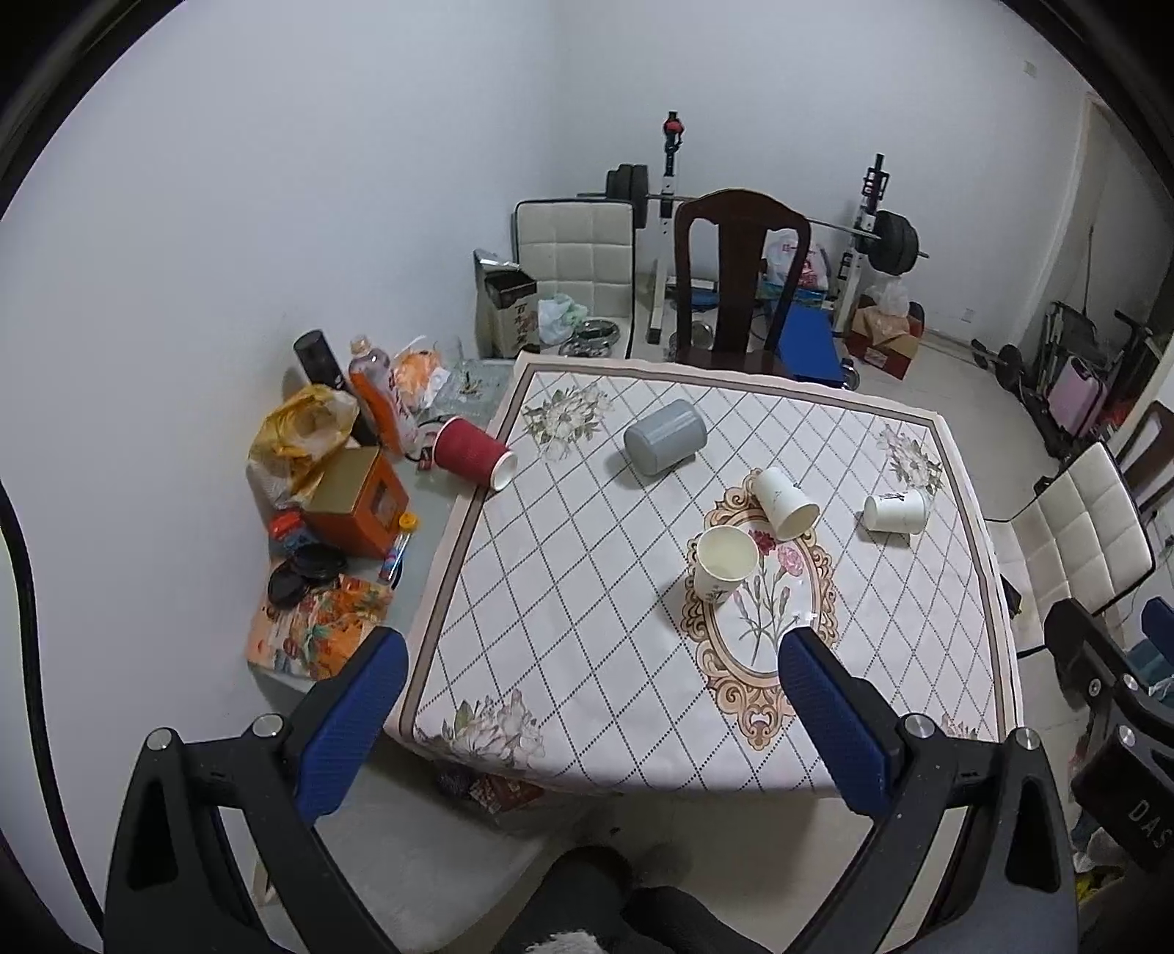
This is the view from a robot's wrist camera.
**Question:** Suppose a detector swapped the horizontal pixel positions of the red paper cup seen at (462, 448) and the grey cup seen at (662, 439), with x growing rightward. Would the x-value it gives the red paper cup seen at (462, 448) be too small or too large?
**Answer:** too large

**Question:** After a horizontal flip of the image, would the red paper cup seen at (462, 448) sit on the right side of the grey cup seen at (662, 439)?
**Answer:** yes

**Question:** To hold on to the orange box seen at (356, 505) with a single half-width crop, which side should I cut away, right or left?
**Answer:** right

